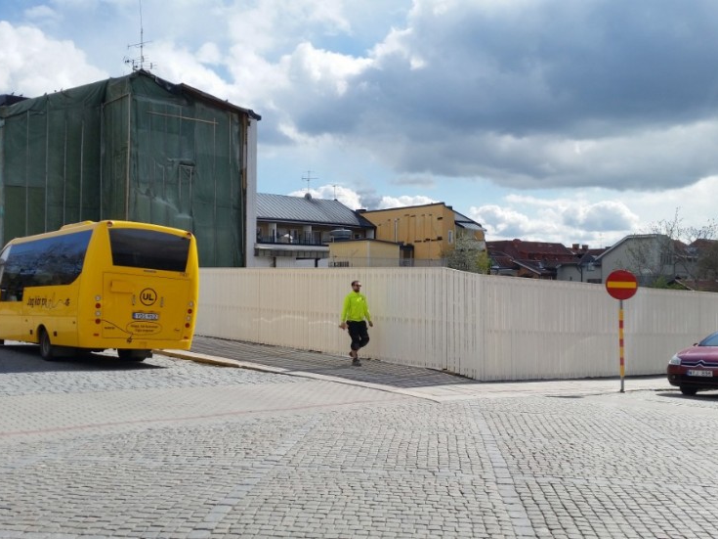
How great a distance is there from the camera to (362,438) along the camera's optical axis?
383 inches

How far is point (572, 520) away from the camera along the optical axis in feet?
20.3

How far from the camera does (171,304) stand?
18.3m

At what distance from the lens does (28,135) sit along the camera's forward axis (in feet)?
161

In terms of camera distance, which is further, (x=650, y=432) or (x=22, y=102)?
(x=22, y=102)

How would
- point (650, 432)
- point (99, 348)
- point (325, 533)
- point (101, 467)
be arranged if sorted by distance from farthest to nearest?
point (99, 348)
point (650, 432)
point (101, 467)
point (325, 533)

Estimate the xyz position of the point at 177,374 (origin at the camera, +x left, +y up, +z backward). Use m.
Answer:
(3.59, -2.07, -17.05)

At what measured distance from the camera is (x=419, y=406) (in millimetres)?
13182

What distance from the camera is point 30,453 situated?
8810 millimetres

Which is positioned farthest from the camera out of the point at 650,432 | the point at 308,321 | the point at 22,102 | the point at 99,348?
the point at 22,102

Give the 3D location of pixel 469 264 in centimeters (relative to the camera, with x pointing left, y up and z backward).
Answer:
(-920, 41, -7176)

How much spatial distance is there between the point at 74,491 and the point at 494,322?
457 inches

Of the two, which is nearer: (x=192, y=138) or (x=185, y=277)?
(x=185, y=277)

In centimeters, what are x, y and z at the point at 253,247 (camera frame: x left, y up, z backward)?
(646, 131, -5279)

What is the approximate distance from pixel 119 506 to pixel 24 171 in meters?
46.4

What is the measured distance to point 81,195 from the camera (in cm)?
5029

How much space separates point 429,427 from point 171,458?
3558 millimetres

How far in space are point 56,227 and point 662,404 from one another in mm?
41836

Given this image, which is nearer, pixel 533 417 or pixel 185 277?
pixel 533 417

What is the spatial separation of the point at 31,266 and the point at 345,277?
7237 mm

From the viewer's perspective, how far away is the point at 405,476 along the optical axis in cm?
760

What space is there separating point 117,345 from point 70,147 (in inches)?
1407

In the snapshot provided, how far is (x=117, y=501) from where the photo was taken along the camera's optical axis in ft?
21.7
